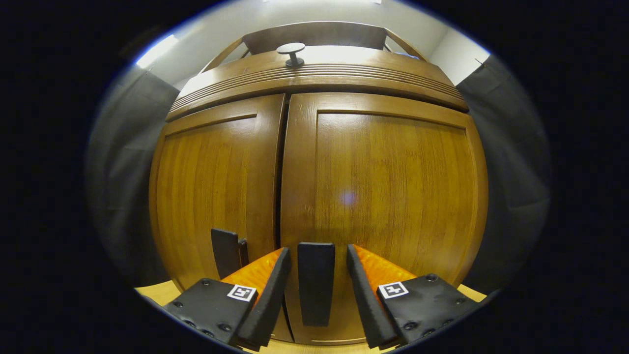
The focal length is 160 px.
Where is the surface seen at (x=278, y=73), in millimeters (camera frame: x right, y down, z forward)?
(-54, -175, 171)

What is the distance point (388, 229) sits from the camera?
0.430 ft

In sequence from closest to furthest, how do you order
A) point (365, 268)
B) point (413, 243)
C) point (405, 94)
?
point (365, 268) < point (413, 243) < point (405, 94)

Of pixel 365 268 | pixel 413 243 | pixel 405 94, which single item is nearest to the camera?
pixel 365 268

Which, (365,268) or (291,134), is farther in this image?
(291,134)

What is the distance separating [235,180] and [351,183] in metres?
0.119

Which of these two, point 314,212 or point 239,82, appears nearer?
point 314,212

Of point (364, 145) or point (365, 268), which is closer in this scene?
point (365, 268)

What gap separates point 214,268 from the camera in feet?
0.458

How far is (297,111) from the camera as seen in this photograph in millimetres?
155

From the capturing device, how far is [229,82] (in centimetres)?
18.1

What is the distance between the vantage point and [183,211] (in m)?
0.154

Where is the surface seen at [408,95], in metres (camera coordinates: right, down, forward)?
(0.123, -0.129, 0.151)

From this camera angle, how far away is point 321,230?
136 mm

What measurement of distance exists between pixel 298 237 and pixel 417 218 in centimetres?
11.9

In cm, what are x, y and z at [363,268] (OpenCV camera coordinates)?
(3.4, 7.1, 9.2)

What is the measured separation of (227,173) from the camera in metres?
0.154

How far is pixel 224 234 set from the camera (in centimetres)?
11.8

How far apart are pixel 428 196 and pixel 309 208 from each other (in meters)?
0.122

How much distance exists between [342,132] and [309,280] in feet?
0.525

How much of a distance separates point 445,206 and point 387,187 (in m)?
0.081

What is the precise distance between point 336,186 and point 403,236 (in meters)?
0.089

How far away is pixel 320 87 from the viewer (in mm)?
161
